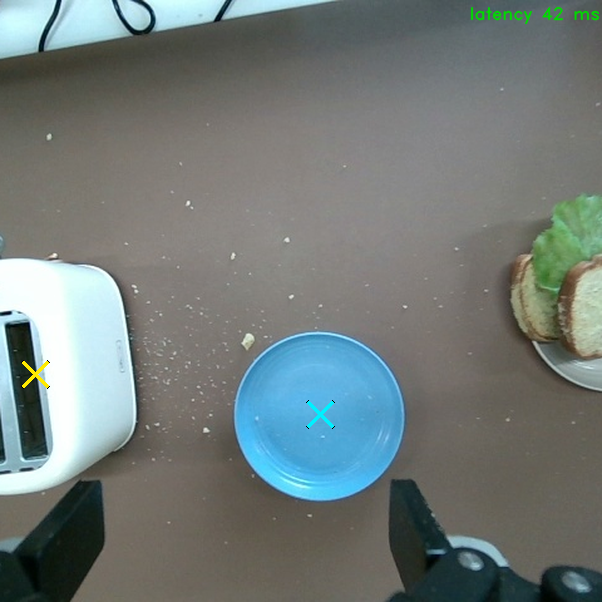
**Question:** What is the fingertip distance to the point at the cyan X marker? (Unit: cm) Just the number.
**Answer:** 42.9

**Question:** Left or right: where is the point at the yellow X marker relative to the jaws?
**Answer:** left

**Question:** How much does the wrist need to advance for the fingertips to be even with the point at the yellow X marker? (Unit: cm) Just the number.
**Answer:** 29.7

